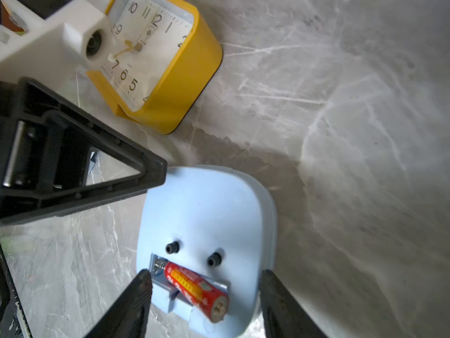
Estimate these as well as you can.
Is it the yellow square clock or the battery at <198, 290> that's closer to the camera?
the battery
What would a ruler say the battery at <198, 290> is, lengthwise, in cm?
about 4.9 centimetres
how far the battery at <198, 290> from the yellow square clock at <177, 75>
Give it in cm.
about 14.2 centimetres
